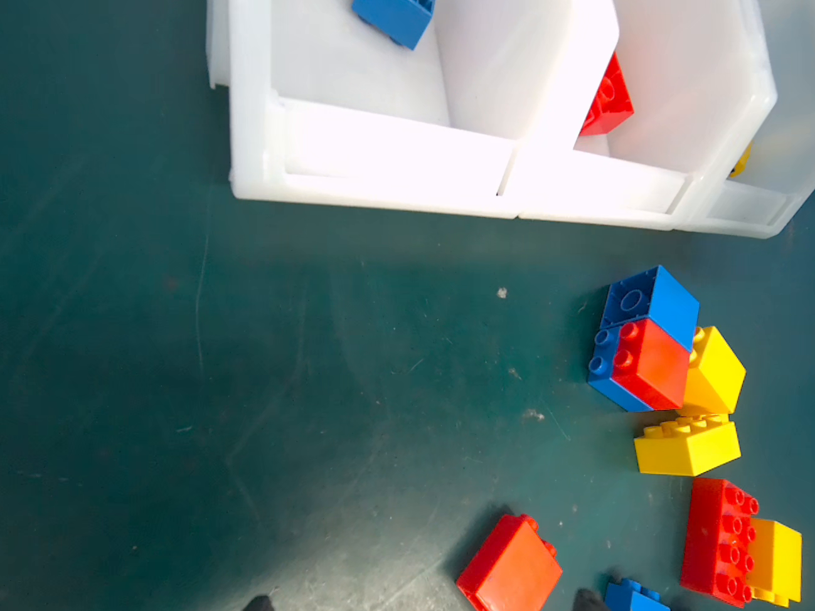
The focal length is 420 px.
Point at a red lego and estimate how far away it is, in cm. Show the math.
Position in the image: (511, 576)
Endpoints: (479, 551), (546, 599)
Apparent size = √((546 - 479)² + (599 - 551)²) = 82 px
True size ≈ 3.6 cm
Depth = focal length × true size / apparent size = 420 × 3.6 / 82 = 18.4 cm
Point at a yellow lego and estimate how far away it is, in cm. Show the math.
Position in the image: (687, 446)
Endpoints: (637, 457), (737, 436)
Apparent size = √((737 - 637)² + (457 - 436)²) = 102 px
True size ≈ 5.7 cm
Depth = focal length × true size / apparent size = 420 × 5.7 / 102 = 23.5 cm
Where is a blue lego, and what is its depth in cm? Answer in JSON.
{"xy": [649, 294], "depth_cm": 23.2}
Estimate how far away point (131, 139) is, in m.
0.15
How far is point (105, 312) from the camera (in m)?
0.14
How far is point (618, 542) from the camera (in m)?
0.23
